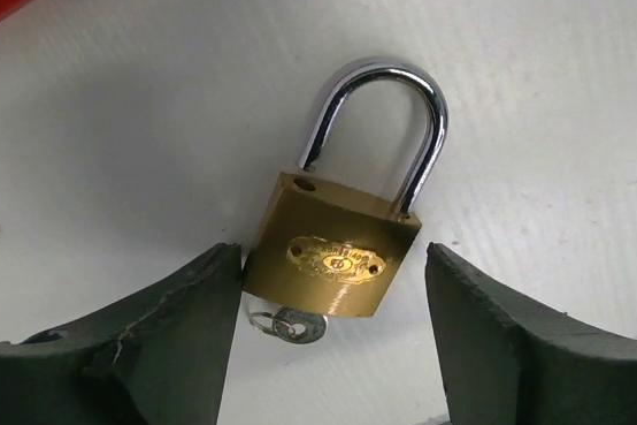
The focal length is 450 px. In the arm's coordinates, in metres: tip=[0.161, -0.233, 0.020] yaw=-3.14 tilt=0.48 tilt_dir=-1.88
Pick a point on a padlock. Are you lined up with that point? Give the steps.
Padlock: pixel (334, 243)
Where the gripper would land: (333, 251)
Gap right in the picture ~ -0.001 m
Gap up in the picture ~ 0.009 m
Picture right, in the arm's axes = (cos(yaw), sin(yaw)) = (cos(-3.14), sin(-3.14)) = (-1.000, -0.002)
Picture up, in the arm's axes = (-sin(yaw), cos(yaw)) = (0.002, -1.000)
Move = gap right * picture right + gap up * picture up = -0.001 * (-1.000, -0.002) + 0.009 * (0.002, -1.000) = (0.001, -0.009) m
Goal = tip + move = (0.161, -0.233) + (0.001, -0.009) = (0.162, -0.242) m
Length of the move = sqrt(0.001**2 + (-0.009)**2) = 0.009 m
Lined up (within 0.02 m)? 0.009 < 0.02, so yes
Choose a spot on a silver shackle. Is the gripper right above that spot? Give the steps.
Silver shackle: pixel (369, 70)
Where the gripper would land: (333, 251)
Gap right in the picture ~ 0.011 m
Gap up in the picture ~ 0.057 m
Picture right, in the arm's axes = (cos(yaw), sin(yaw)) = (cos(-3.14), sin(-3.14)) = (-1.000, -0.002)
Picture up, in the arm's axes = (-sin(yaw), cos(yaw)) = (0.002, -1.000)
Move = gap right * picture right + gap up * picture up = 0.011 * (-1.000, -0.002) + 0.057 * (0.002, -1.000) = (-0.011, -0.057) m
Goal = tip + move = (0.161, -0.233) + (-0.011, -0.057) = (0.150, -0.290) m
Length of the move = sqrt((-0.011)**2 + (-0.057)**2) = 0.058 m
Lined up (within 0.02 m)? 0.058 >= 0.02, so no
